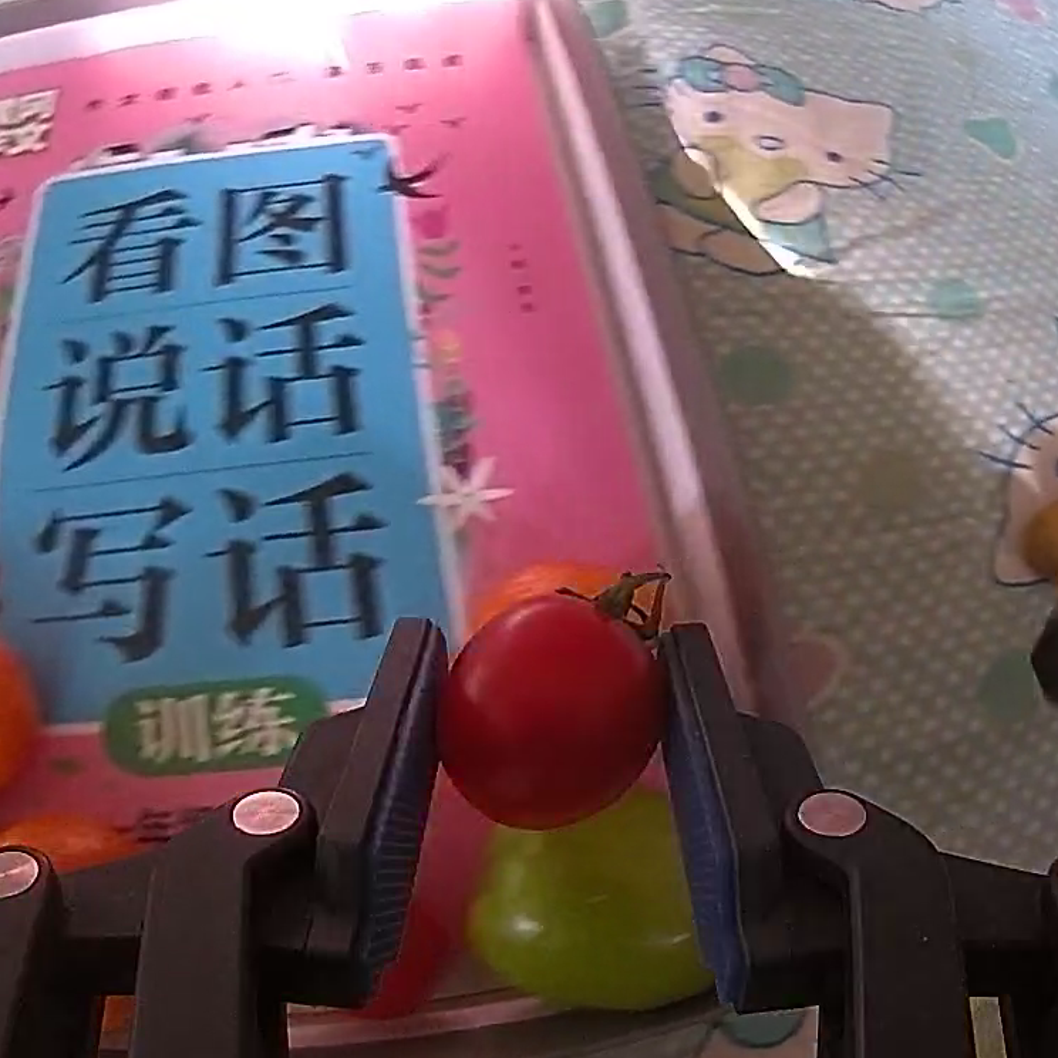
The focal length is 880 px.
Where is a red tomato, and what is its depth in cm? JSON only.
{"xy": [549, 714], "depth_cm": 10.3}
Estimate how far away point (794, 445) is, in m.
0.23
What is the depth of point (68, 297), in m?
0.21
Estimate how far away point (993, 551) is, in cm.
22.0
